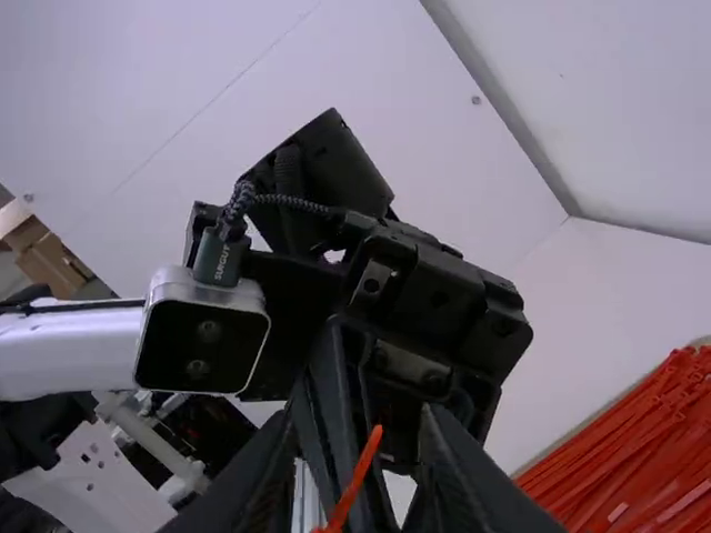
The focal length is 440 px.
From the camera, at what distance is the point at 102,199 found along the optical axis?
0.77 metres

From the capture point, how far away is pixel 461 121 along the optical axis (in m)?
0.80

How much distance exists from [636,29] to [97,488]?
2.262ft

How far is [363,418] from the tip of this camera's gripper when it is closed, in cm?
3.4

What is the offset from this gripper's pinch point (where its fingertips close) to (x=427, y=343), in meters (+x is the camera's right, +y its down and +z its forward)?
(0.025, -0.009, 0.064)

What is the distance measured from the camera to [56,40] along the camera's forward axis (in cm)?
70.1

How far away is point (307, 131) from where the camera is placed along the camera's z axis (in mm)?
208

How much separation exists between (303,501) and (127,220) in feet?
1.86

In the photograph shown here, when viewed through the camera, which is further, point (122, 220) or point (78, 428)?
point (122, 220)

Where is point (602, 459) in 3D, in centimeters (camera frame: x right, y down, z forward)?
(24.6, 18.8, 43.2)

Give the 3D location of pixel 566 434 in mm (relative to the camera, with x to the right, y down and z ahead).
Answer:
(237, 185, 490)

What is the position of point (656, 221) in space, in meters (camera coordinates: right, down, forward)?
(0.467, -0.078, 0.674)

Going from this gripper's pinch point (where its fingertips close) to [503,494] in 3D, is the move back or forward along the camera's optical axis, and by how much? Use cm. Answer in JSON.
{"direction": "back", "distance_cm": 3.6}

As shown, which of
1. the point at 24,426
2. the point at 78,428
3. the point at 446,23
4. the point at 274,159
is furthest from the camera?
the point at 446,23

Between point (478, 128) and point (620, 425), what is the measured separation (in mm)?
564

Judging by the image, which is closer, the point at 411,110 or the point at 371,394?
the point at 371,394

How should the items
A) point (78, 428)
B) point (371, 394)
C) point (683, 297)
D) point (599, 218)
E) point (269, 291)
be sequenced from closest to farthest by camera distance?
point (371, 394) → point (269, 291) → point (78, 428) → point (683, 297) → point (599, 218)

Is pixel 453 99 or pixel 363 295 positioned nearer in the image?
pixel 363 295

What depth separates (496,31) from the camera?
2.272 ft

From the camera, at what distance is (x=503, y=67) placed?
75.0 centimetres

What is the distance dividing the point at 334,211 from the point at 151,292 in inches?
3.54

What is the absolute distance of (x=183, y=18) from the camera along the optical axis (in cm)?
71.4

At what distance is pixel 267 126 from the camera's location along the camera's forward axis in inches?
30.19

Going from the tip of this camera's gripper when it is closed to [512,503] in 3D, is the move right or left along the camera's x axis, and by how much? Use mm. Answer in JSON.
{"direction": "right", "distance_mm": 20}

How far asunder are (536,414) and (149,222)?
0.70m

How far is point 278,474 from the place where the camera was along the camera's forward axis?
77 mm

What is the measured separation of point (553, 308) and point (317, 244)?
0.58 m
